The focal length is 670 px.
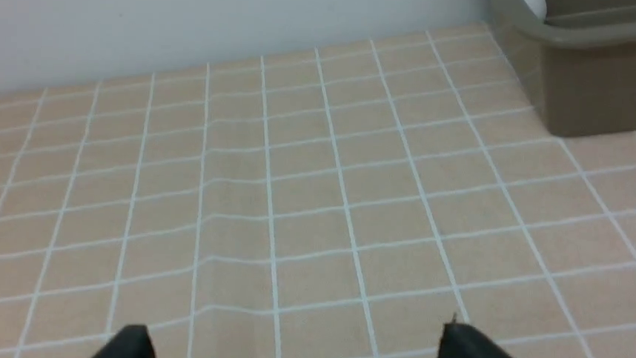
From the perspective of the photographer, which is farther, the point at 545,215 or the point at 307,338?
the point at 545,215

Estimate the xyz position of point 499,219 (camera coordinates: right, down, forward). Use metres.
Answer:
(0.105, 0.024, 0.397)

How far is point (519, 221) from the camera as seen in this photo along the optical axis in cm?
39.4

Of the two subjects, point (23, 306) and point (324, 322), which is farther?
point (23, 306)

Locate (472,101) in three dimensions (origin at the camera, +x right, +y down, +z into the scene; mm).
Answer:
(113, -57, 501)

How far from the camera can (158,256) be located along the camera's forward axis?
0.399 metres

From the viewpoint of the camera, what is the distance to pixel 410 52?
0.569m

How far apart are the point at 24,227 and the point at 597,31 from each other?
0.367 metres

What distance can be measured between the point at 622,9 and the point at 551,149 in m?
0.205

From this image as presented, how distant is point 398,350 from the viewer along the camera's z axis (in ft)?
1.078

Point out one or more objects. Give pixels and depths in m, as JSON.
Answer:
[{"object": "box", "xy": [634, 86], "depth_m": 0.415}]

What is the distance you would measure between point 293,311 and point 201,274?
0.205ft

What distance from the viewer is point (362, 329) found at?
1.118ft

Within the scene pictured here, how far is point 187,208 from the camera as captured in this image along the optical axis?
17.04 inches

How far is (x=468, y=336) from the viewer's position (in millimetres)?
108

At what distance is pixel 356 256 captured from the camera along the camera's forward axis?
0.384 m

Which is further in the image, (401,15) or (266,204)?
(401,15)

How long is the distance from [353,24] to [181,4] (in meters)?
0.149
